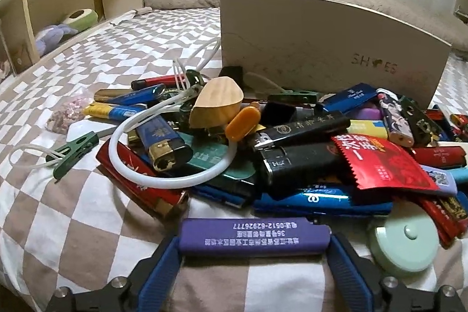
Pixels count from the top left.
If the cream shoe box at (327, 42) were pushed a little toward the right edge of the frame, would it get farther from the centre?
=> yes
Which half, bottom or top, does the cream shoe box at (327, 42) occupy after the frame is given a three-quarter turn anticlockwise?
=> bottom
